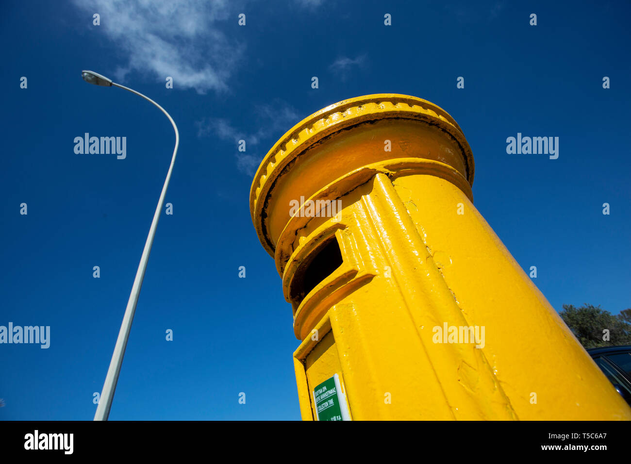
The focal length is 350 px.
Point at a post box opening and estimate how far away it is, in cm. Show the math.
Pixel: (316, 269)
Endpoints: (291, 298), (337, 240)
Size in the image = sqrt((337 - 291)^2 + (298 - 240)^2) = 74 px
True size ≈ 20.0 cm
Distance from the camera = focal length * true size / size in the image = 350 * 20.0 / 74 = 94.6 cm
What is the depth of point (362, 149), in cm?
83.3
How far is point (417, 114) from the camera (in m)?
0.85
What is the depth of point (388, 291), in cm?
64.9
